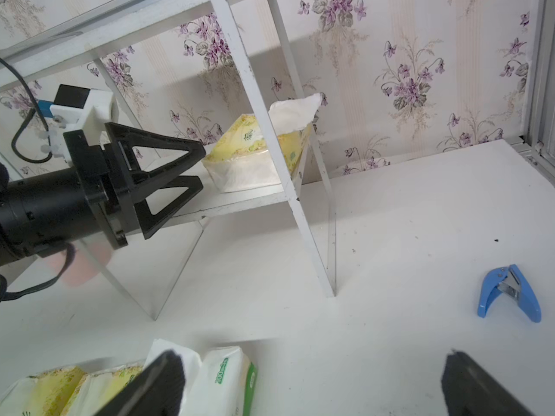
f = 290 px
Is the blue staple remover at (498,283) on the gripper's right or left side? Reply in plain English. The blue staple remover at (498,283) lies to the gripper's right.
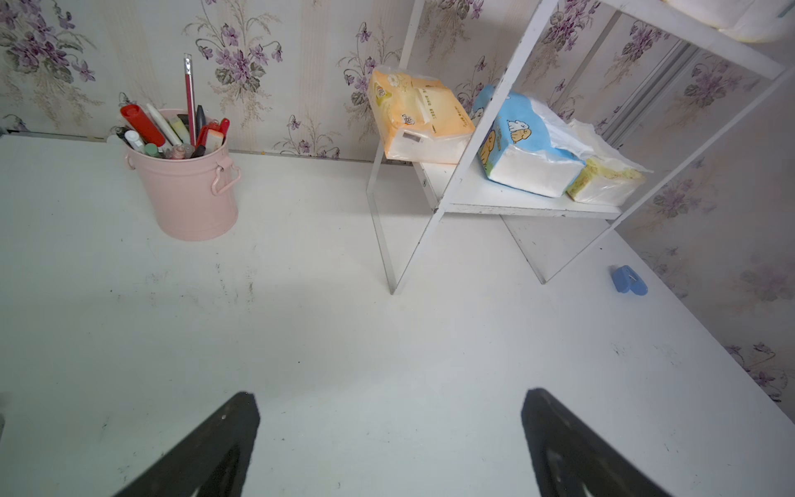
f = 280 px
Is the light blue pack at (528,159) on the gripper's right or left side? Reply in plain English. The light blue pack at (528,159) lies to the gripper's right.
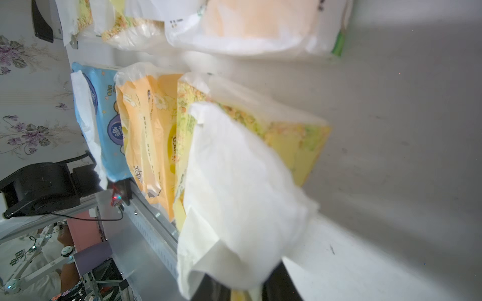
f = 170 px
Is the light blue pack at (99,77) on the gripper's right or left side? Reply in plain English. The light blue pack at (99,77) lies to the gripper's left.
